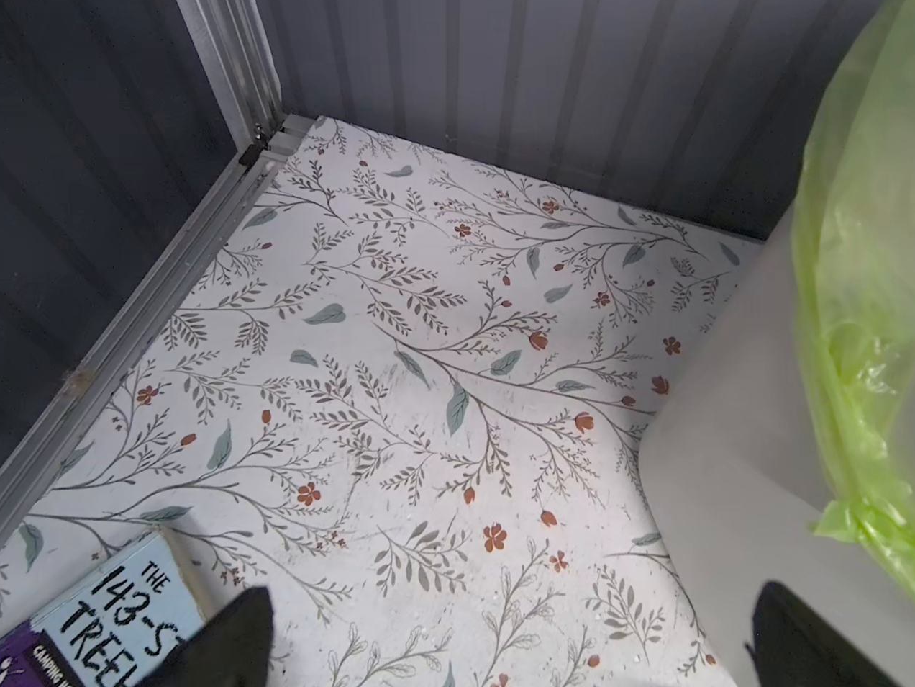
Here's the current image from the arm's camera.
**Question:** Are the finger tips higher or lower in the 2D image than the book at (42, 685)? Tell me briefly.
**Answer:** In the 2D image, the finger tips appear higher than the book at (42, 685).

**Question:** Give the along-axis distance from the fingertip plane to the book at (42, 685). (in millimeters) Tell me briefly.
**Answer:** That'd be 86 millimeters.

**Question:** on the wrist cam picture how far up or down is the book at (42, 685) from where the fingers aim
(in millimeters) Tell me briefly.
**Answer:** Looks like 168 millimeters down.

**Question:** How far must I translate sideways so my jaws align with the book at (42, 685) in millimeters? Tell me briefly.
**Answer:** 234 millimeters left, roughly.

